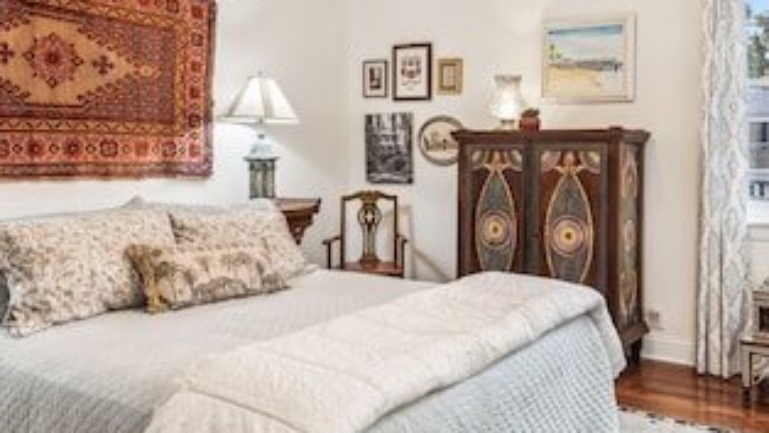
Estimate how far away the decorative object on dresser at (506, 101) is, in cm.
421.5
